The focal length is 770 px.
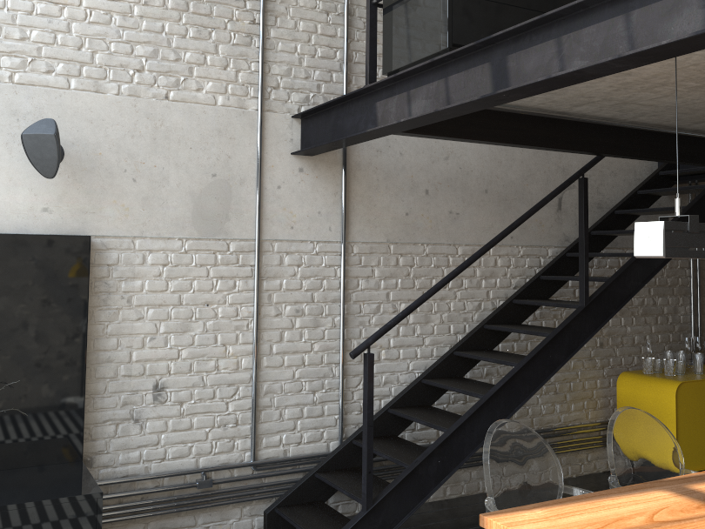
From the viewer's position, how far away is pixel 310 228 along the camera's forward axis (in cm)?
482

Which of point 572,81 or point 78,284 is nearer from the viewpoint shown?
point 572,81

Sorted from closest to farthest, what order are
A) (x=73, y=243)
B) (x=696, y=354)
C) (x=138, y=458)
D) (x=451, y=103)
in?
(x=451, y=103) < (x=73, y=243) < (x=138, y=458) < (x=696, y=354)

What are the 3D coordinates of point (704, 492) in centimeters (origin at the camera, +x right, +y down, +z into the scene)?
(134, 87, 295)

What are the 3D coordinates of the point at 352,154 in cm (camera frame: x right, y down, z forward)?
(0, -71, 495)

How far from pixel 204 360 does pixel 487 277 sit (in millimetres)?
2084

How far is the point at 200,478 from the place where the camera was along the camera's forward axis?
4.53 m

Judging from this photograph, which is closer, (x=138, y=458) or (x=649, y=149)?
(x=138, y=458)

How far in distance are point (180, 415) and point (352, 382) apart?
1.10 m

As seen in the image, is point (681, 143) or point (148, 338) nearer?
point (148, 338)

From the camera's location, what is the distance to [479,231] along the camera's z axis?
213 inches

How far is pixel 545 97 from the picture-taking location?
3.99 meters

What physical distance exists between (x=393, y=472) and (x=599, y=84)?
279cm

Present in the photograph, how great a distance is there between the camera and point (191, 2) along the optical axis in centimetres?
446

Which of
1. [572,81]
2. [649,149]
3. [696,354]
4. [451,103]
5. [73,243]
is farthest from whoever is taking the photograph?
[696,354]

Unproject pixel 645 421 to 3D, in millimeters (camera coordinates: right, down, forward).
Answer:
(1337, 716, 3521)

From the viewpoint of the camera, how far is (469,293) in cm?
539

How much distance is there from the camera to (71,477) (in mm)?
3858

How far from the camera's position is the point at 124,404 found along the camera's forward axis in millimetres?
4340

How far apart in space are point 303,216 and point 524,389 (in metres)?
1.68

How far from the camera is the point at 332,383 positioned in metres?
4.90

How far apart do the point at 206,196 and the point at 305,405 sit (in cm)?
142

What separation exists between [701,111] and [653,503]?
244 centimetres
